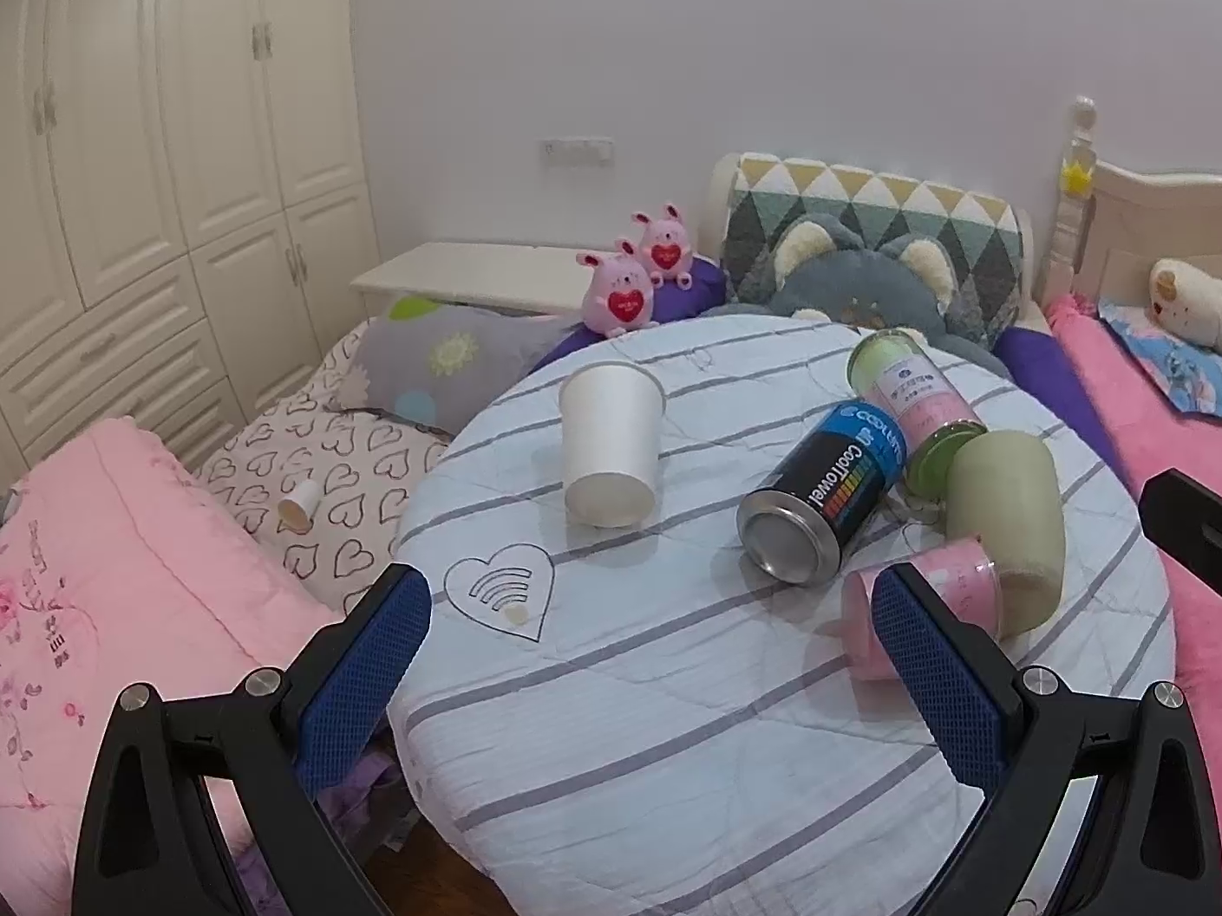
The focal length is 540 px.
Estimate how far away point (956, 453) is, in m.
0.300
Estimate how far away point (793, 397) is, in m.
0.430
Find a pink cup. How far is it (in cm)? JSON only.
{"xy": [955, 569], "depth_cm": 20.8}
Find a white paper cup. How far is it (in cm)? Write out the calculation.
Position in the image: (613, 401)
Endpoints: (612, 360), (612, 527)
Apparent span = 527 − 360 = 167 px
True span ≈ 10.3 cm
Distance from the camera = focal length × true span ÷ apparent span = 540 × 10.3 ÷ 167 = 33.3 cm
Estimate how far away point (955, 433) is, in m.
0.295
